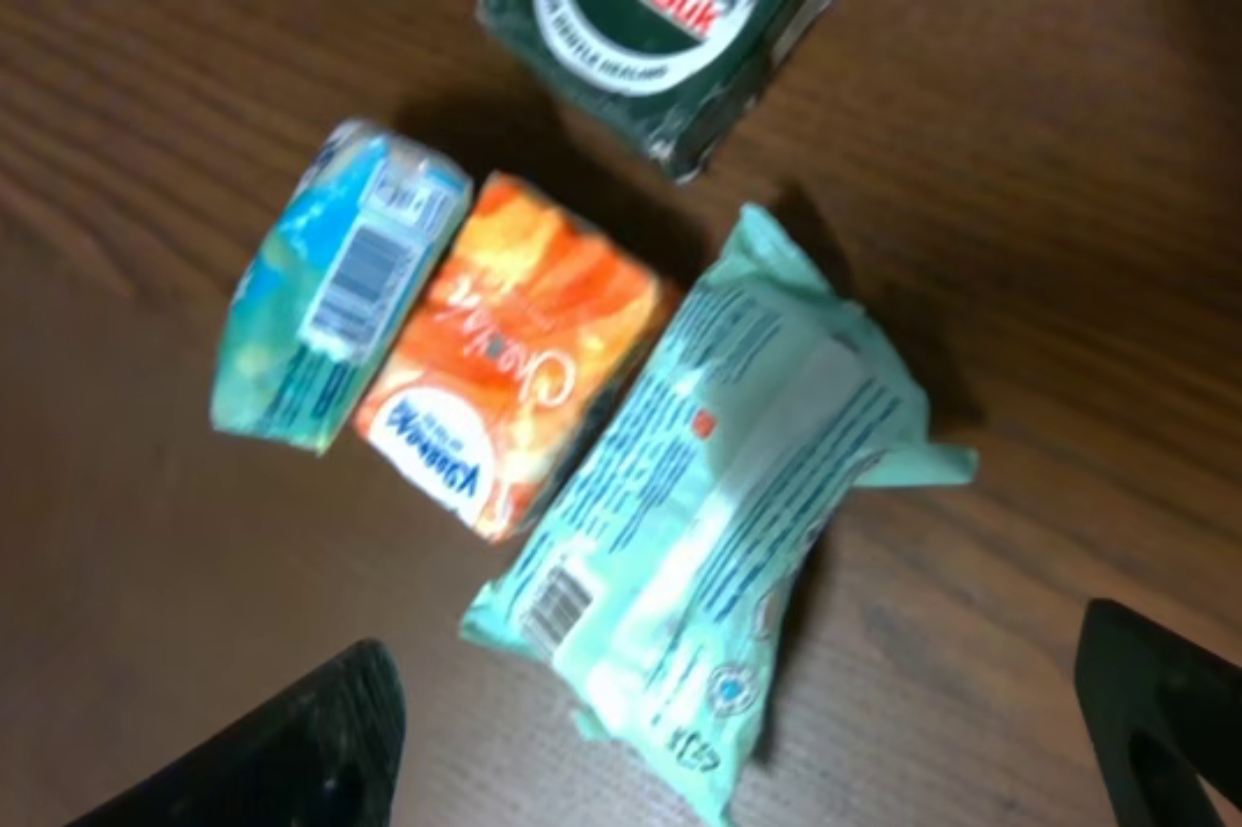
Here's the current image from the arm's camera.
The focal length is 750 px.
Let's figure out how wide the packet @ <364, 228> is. The packet @ <364, 228> measures 3.3 centimetres across.
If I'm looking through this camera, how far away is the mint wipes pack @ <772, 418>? From the viewpoint of this photo, the mint wipes pack @ <772, 418> is 15.7 centimetres away.
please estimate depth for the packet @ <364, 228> The depth of the packet @ <364, 228> is 16.6 centimetres.
